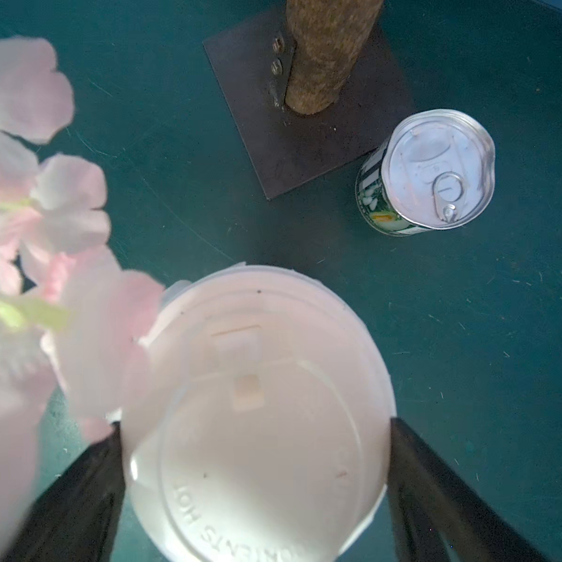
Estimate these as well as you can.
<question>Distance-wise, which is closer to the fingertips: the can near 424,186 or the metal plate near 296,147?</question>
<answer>That would be the can.</answer>
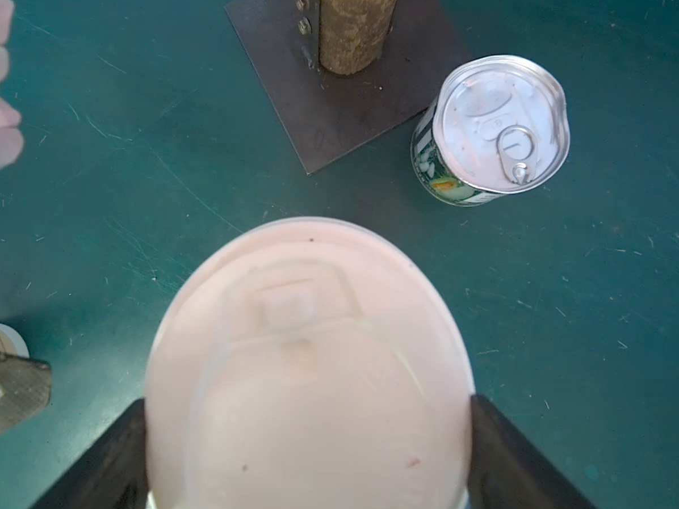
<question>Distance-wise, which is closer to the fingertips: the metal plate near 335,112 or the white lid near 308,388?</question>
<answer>That would be the white lid.</answer>
